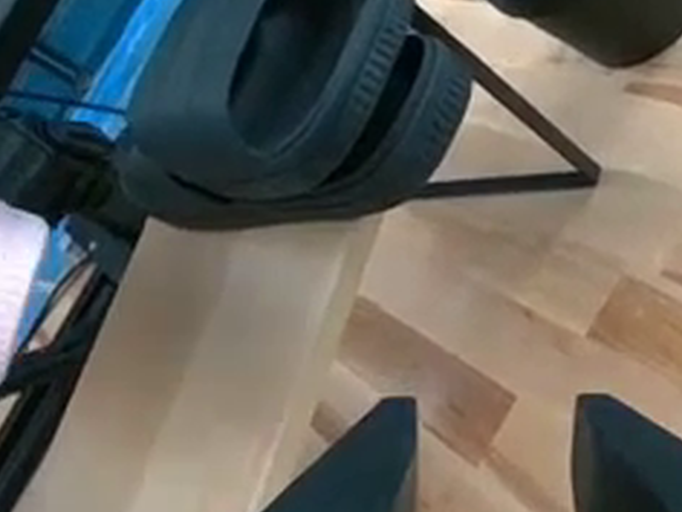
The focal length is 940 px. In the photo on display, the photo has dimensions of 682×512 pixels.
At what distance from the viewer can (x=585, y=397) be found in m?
0.110

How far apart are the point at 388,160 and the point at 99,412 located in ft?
0.741

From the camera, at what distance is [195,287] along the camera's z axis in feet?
1.538

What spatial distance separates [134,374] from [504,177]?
0.245 metres

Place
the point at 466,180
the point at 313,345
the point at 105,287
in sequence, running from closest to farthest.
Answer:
1. the point at 313,345
2. the point at 466,180
3. the point at 105,287

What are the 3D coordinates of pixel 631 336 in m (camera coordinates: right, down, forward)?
(0.144, 0.040, 0.451)

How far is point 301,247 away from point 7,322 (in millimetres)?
127

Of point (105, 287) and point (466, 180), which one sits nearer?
point (466, 180)

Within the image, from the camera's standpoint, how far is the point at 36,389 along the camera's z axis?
2.859ft

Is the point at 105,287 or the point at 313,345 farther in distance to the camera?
the point at 105,287

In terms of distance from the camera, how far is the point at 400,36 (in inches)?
12.70

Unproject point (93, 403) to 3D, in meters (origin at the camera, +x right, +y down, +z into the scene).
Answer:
(-0.127, 0.077, 0.497)

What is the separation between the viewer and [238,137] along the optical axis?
347mm

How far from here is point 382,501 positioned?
0.250 feet

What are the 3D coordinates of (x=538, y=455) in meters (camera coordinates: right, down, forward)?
(0.100, 0.100, 0.461)

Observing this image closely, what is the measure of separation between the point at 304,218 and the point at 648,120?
212 millimetres

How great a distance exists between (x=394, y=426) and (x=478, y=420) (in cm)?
41.9

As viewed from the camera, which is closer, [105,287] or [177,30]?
[177,30]

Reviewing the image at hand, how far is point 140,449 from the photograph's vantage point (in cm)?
44.0

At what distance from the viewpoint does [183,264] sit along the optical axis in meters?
0.490

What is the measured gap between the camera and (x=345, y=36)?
0.340 meters

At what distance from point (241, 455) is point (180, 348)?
90 mm

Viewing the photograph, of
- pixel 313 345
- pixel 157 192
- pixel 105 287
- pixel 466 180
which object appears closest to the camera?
pixel 313 345
